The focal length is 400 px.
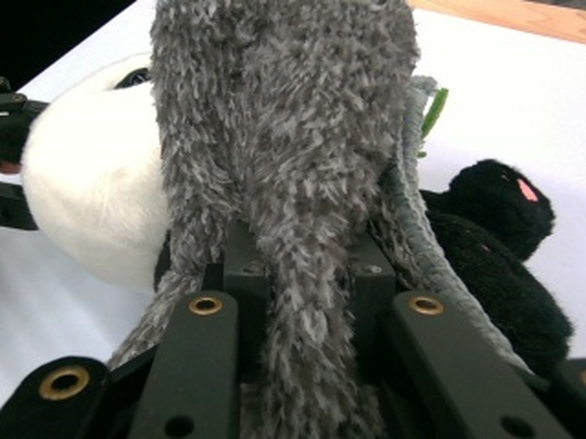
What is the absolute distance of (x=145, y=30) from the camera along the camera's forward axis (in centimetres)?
44.0

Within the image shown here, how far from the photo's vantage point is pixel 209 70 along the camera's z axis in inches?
3.72

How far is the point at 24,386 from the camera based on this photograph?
2.05 inches

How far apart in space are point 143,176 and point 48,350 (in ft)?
0.61

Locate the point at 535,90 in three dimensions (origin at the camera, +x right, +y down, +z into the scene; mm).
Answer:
(169, -90, 292)

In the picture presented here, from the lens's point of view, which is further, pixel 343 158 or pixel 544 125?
pixel 544 125

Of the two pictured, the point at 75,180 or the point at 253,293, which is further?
the point at 75,180

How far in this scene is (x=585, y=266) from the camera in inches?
8.81

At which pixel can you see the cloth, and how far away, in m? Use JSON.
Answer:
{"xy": [284, 165], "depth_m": 0.086}

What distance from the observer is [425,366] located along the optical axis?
0.06 metres

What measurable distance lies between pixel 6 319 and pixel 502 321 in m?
0.32

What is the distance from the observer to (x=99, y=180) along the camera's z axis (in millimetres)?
151

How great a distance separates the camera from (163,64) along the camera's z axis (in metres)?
0.10

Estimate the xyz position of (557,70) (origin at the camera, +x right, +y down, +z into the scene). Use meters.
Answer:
(0.187, -0.106, 0.297)

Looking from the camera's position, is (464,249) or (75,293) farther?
(75,293)

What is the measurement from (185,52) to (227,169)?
0.03m

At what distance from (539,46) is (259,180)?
0.32 m

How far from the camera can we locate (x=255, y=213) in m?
0.09
